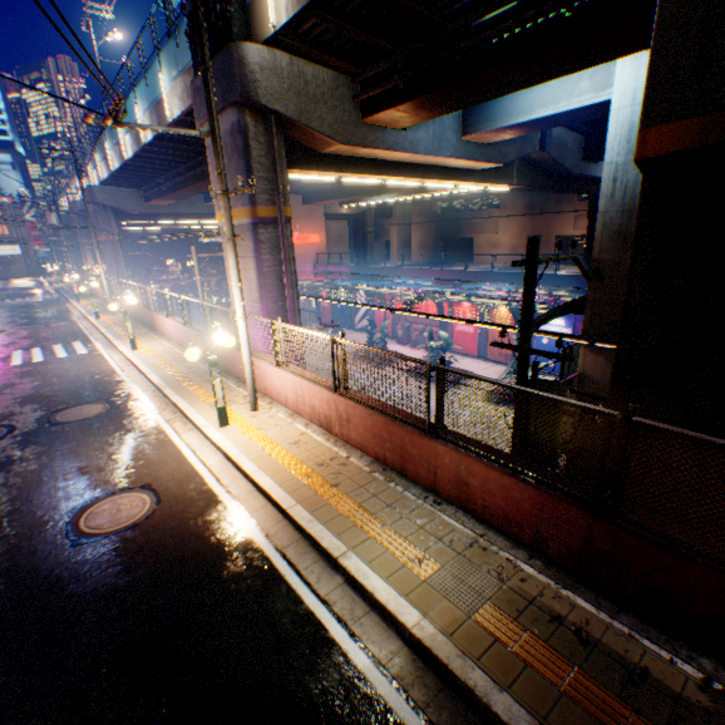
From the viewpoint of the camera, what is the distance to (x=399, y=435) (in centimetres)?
683

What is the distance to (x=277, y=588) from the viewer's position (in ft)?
16.8

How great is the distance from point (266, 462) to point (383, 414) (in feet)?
8.44

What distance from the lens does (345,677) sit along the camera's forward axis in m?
4.02

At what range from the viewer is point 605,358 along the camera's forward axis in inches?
570

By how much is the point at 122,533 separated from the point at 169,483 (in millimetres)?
1358

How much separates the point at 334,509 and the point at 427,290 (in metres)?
31.4

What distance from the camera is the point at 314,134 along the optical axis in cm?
1329

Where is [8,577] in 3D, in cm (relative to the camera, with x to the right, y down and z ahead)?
(-491, 299, 555)

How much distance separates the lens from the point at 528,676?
374cm

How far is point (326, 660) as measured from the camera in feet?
13.8

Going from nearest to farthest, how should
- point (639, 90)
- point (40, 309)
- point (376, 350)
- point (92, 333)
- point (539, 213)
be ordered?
1. point (376, 350)
2. point (639, 90)
3. point (92, 333)
4. point (40, 309)
5. point (539, 213)

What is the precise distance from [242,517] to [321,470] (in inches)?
61.4

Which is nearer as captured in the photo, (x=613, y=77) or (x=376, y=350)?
(x=376, y=350)

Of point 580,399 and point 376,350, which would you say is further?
point 580,399

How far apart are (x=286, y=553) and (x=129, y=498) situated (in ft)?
11.3

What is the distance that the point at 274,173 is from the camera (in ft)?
42.2

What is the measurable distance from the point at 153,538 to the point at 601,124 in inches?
1100

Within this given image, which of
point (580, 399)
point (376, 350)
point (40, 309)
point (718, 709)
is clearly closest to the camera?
point (718, 709)

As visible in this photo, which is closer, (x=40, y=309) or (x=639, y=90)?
(x=639, y=90)

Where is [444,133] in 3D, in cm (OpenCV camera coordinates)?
(336, -929, 1655)

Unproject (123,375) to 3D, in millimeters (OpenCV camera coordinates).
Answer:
(-8410, 487, 14254)

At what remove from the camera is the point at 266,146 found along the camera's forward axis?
41.6 ft
